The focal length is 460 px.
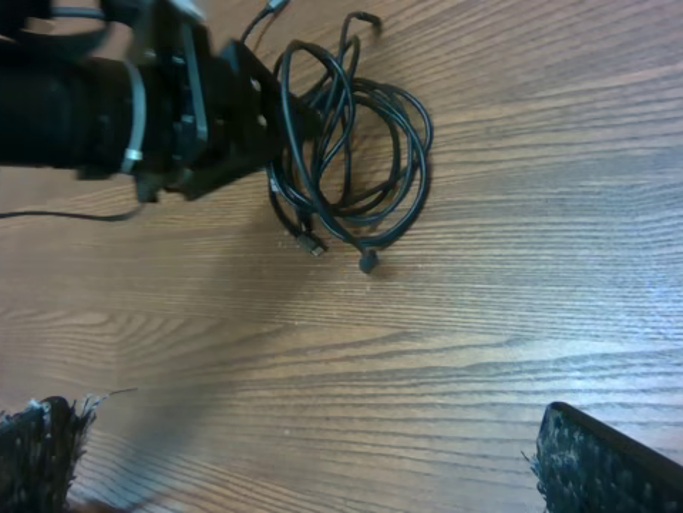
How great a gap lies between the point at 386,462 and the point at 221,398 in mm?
161

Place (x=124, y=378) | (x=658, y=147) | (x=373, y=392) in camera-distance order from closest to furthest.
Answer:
(x=658, y=147)
(x=373, y=392)
(x=124, y=378)

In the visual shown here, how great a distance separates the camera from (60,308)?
0.574 m

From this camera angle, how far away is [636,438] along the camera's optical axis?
0.243m

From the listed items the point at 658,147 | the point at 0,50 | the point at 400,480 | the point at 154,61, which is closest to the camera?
the point at 0,50

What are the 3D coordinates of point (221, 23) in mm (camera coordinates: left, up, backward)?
(144, 278, -541)

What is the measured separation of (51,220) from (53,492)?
684 millimetres

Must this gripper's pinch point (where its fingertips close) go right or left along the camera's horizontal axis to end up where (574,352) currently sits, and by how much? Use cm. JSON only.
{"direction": "right", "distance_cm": 13.6}

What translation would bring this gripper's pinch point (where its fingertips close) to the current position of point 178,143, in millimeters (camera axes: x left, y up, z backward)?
(79, 93, -140)

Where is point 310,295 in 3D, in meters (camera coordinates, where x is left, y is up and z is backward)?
(0.025, -0.032, -0.372)

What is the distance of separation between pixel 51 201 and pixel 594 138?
696mm

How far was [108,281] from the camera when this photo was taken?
0.530 meters

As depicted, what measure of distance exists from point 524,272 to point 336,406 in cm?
15.9

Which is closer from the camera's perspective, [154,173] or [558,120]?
[154,173]

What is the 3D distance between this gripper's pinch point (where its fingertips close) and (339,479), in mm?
257

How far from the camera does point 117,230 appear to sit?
1.799 feet

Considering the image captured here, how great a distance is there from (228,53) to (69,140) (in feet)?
0.315

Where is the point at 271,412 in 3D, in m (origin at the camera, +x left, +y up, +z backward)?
(0.056, -0.124, -0.365)

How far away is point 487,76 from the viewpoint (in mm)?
339

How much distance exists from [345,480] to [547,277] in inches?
7.47

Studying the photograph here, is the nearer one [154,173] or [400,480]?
[154,173]

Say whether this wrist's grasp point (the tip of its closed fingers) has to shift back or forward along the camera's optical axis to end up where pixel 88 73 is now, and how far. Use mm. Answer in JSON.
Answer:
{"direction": "forward", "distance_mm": 112}

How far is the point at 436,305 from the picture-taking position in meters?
0.316

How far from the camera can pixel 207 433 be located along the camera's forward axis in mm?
394

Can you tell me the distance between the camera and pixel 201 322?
0.431 metres

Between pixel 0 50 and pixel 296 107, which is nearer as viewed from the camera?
pixel 0 50

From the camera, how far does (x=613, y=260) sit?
268 mm
